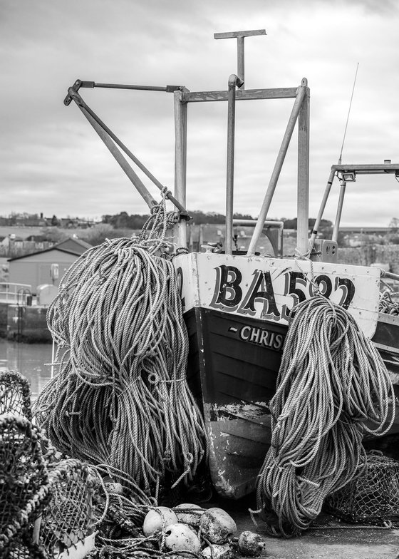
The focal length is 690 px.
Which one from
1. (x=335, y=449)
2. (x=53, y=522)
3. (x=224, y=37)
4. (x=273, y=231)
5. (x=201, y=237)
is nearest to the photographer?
(x=53, y=522)

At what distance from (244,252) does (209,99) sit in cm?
140

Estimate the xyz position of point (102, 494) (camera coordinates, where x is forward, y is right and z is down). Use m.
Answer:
(4.38, -0.61, 1.35)

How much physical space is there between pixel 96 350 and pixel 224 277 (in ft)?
3.44

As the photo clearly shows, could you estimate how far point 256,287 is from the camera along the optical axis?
16.7 ft

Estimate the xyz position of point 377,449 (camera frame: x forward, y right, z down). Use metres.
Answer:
(6.84, 1.76, 1.67)

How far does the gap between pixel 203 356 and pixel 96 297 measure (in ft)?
2.88

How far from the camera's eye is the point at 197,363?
515 cm

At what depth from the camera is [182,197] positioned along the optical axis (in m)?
6.26

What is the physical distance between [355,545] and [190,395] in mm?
1520

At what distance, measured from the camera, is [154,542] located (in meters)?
4.07

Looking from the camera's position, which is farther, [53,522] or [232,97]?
[232,97]

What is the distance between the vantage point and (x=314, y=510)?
4.77 meters

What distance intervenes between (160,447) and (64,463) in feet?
4.92

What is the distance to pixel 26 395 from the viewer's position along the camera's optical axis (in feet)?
13.0

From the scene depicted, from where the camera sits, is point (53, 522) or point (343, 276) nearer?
point (53, 522)

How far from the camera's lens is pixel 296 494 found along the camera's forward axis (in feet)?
15.5

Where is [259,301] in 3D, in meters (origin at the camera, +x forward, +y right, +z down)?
(5.09, 0.44, 0.16)

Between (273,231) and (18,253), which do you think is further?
(18,253)

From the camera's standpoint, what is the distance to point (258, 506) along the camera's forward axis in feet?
16.1

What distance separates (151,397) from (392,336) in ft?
6.62

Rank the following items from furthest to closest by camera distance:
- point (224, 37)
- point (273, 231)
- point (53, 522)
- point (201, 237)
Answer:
point (201, 237) > point (273, 231) > point (224, 37) > point (53, 522)

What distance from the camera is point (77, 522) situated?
358 centimetres
